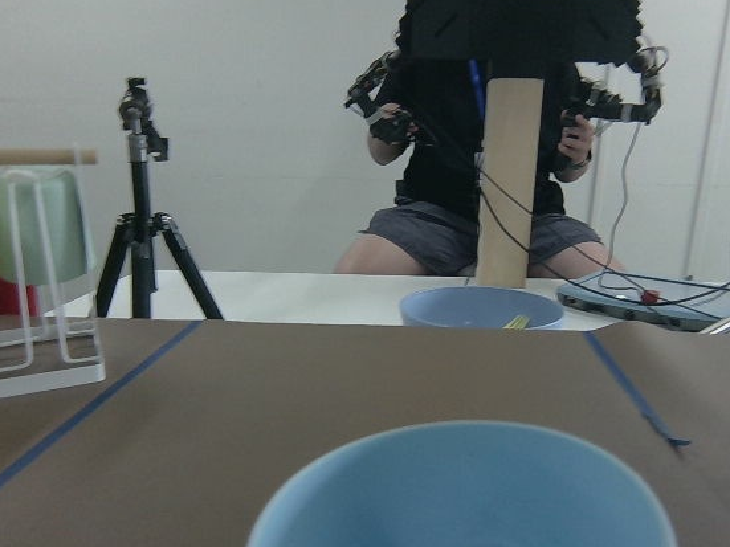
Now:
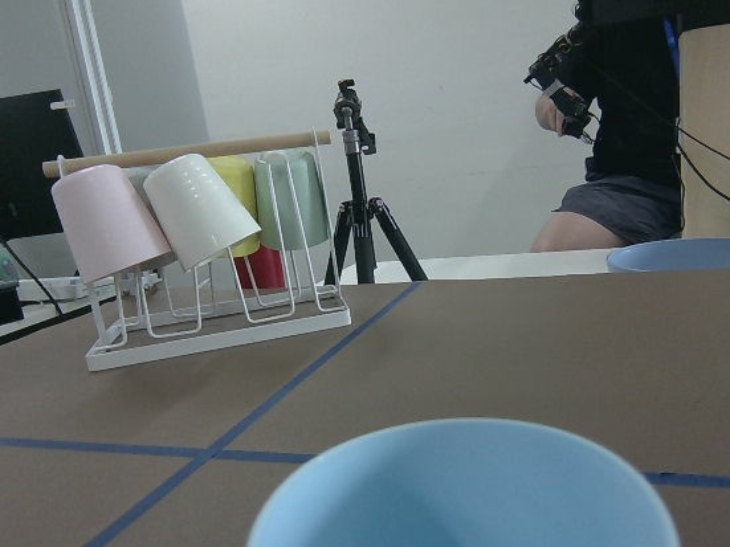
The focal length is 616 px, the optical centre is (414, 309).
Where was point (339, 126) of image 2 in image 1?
[125, 127]
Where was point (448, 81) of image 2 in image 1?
[265, 78]
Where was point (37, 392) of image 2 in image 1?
out of view
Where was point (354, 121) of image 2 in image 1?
[143, 124]
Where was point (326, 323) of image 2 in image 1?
[71, 380]
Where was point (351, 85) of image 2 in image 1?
[142, 84]
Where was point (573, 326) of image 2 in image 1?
[352, 397]
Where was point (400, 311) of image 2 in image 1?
[169, 363]
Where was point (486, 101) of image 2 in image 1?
[304, 105]
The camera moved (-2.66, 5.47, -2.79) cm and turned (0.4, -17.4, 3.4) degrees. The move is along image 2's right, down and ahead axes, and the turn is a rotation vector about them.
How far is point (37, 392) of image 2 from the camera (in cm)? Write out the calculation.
In image 1: out of view, so can't triangulate
Estimated depth ≈ 48.3 cm
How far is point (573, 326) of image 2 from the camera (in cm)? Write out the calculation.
In image 1: (352, 397)
Lens distortion: small
Corrected for the turn = (352, 397) rotated by (-0.4, 17.4, -3.4) degrees = (547, 401)
Shift in y = 401 - 326 = 75 px
Pixels from centre = 401 - 309 = 92 px
Depth = (focal length * move down - pixels from centre * move ahead) / shift = (616 * 5.47 - 92 * (-2.79)) / 75 = (3369.52 - (-256.68)) / 75 = 3626.2 / 75 = 48.3 cm
